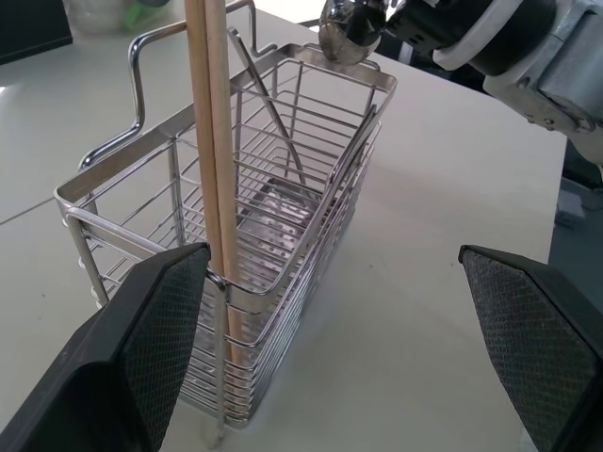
<question>Let me know the depth of the spot at 554,69. (in inches)</question>
<answer>7.3 inches</answer>
<question>What's the 3D distance the bowl at 344,31 to the spot at 554,69? (in inches)</question>
<answer>4.2 inches</answer>
<question>camera to the spot at 369,263 distance pls
(in inches)</question>
<answer>12.2 inches</answer>
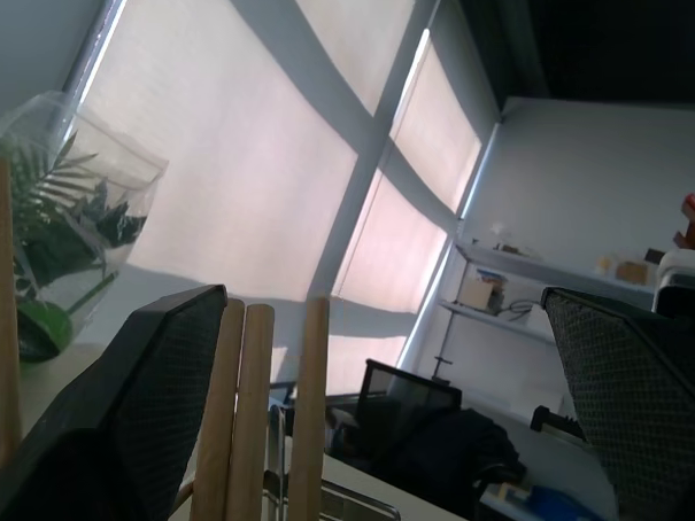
<question>Let me know the depth of the spot at 162,352. (in inches)</question>
<answer>2.7 inches</answer>
<question>What's the 3D distance the spot at 239,477 to the sticks at 240,437? (in inches)</question>
<answer>0.3 inches</answer>
<question>camera to the spot at 56,194 distance pls
(in inches)</question>
<answer>18.1 inches</answer>
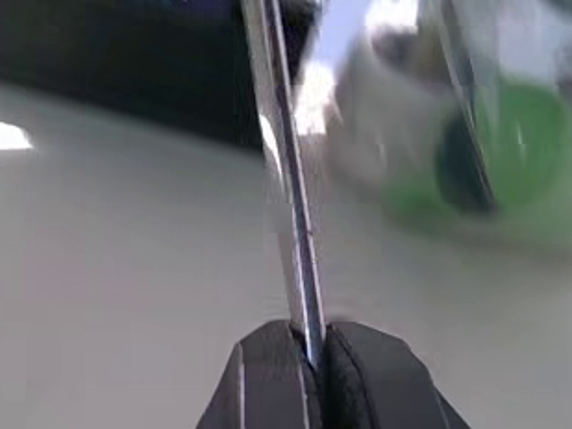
<question>Let me know the depth of the spot at 297,378. (in inches)</question>
<answer>3.0 inches</answer>
<question>What's the 3D distance the spot at 456,148 to the spot at 310,379? (in inches)</question>
<answer>12.6 inches</answer>
<question>camera to the spot at 300,389 distance pls
(in inches)</question>
<answer>2.9 inches</answer>
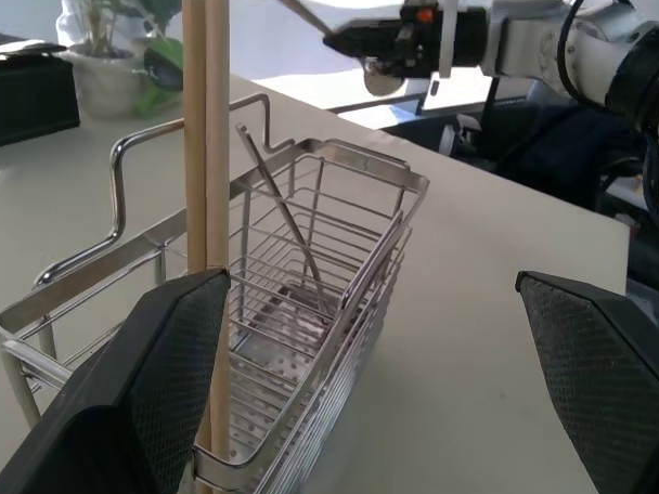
<question>Let me know the depth of the thin metal utensil at 283,210. (in inches)</question>
<answer>8.8 inches</answer>
<question>What's the 3D distance the spot at 622,390 to the spot at 617,472? (in inches)</question>
<answer>0.5 inches</answer>
<question>camera to the spot at 362,466 distance pls
(in inches)</question>
<answer>9.6 inches</answer>
